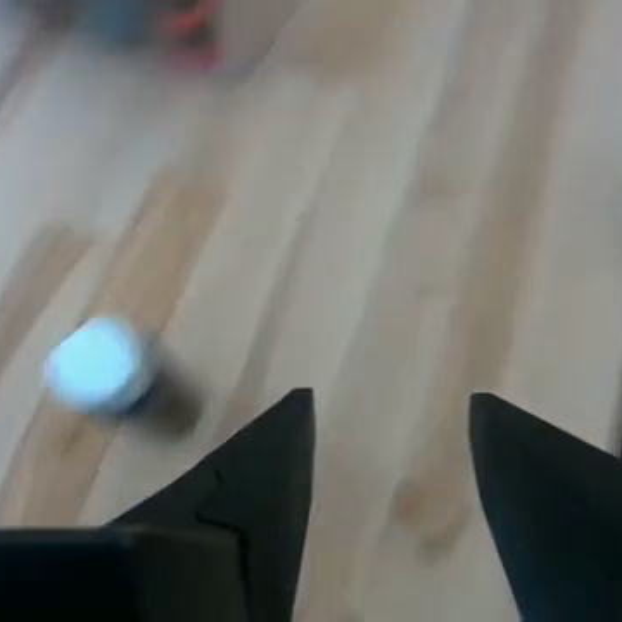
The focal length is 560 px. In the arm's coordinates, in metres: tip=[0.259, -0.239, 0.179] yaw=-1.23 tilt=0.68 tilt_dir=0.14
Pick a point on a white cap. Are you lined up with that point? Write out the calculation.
White cap: at (101, 370)
Going straight down, the gripper lands at: (311, 465)
Gap right in the image ≈ -0.077 m
Gap up in the image ≈ 0.024 m
Image right, in the arm's axes = (cos(yaw), sin(yaw)) = (cos(-1.23), sin(-1.23)) = (0.334, -0.942)
Image up, in the arm's axes = (-sin(yaw), cos(yaw)) = (0.942, 0.334)
Move = gap right * image right + gap up * image up = -0.077 * (0.334, -0.942) + 0.024 * (0.942, 0.334) = (-0.003, 0.081) m
Goal = tip + move = (0.259, -0.239) + (-0.003, 0.081) = (0.256, -0.158) m
Distance to move = sqrt((-0.003)^2 + 0.081^2) = 0.081 m
Lined up (within 0.02 m)? 0.081 >= 0.02, so no
